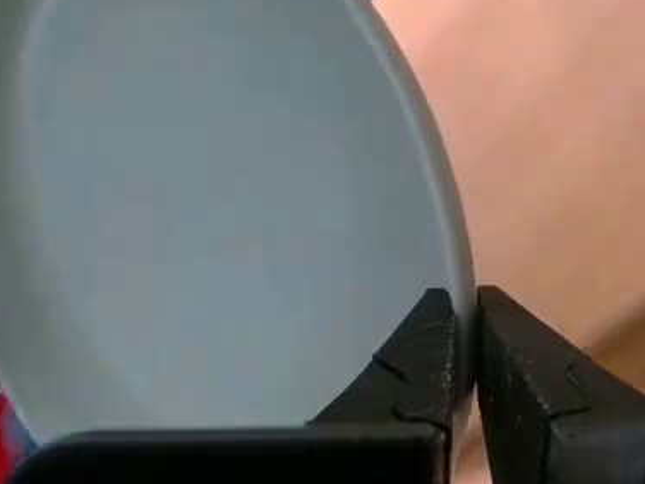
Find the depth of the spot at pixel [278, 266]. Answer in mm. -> Depth: 147 mm.
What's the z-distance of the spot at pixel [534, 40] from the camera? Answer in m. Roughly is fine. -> 0.24 m.
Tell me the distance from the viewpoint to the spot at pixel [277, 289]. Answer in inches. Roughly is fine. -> Looks like 6 in.
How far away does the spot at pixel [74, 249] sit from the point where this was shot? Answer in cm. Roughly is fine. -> 19 cm.
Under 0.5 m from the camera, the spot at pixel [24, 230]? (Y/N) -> Y.
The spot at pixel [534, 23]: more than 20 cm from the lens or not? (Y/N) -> Y.
